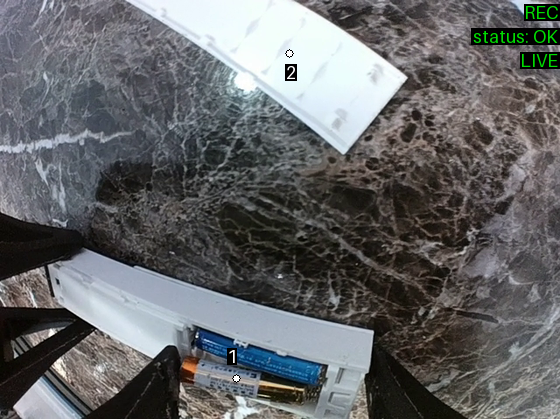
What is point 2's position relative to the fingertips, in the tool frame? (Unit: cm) right 0.5, up 9.5, forward 3.1
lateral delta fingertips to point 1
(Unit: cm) left 1.2
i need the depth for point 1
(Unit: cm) 8.5
